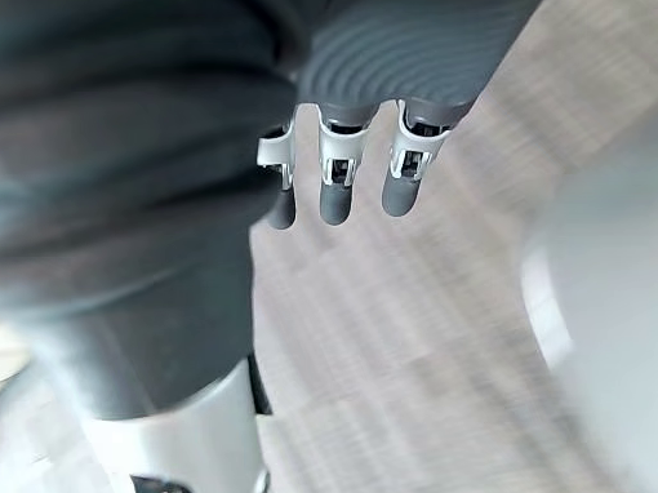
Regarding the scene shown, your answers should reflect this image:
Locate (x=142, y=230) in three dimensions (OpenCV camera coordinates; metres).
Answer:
(-0.025, -0.002, 0.050)

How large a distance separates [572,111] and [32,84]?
622 millimetres

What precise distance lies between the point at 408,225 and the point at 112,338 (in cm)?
57.4

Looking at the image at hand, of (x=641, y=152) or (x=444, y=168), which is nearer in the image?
(x=641, y=152)

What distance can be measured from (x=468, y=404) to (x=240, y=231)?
1.919ft

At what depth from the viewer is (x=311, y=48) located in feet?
0.216

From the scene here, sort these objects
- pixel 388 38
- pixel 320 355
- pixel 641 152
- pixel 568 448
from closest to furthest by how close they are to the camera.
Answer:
pixel 388 38
pixel 641 152
pixel 568 448
pixel 320 355

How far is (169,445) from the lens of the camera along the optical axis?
0.062 metres

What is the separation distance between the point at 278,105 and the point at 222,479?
6.4cm

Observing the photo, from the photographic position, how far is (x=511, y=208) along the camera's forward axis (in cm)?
55.2

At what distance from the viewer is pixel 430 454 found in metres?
0.577

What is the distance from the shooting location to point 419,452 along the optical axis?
58.3cm

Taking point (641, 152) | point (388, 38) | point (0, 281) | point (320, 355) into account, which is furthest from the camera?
point (320, 355)

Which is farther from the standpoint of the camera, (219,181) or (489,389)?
(489,389)

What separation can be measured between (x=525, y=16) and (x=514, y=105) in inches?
21.45

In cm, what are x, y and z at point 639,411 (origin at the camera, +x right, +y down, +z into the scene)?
(11.5, 6.1, 15.0)

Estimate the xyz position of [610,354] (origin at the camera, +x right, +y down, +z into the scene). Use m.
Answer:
(0.110, 0.043, 0.158)

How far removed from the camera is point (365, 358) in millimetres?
623

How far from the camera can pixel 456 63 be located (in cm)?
8.5

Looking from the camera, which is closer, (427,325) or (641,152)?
(641,152)

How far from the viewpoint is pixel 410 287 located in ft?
1.967

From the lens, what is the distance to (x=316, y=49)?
71 millimetres

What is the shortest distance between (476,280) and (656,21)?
38.6 centimetres
